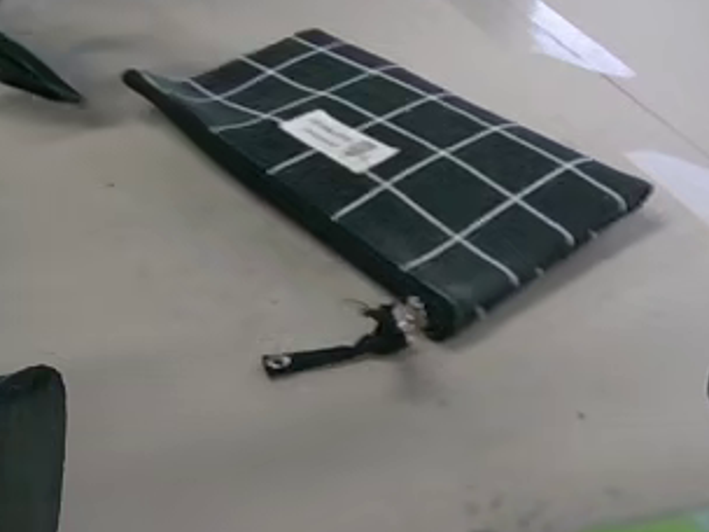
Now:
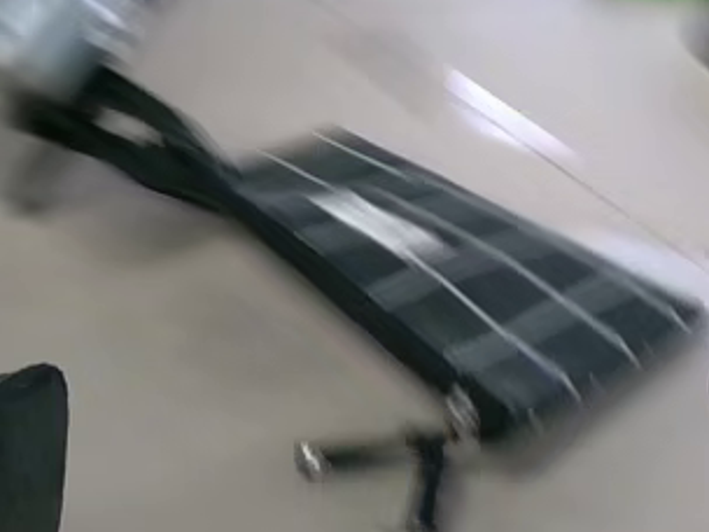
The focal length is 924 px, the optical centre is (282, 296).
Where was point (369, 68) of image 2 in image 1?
out of view
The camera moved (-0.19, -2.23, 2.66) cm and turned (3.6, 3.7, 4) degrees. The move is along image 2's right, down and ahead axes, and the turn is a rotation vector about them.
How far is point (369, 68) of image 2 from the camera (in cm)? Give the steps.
Match in image 1: out of view, so can't triangulate
Depth by eye ≈ 53.7 cm
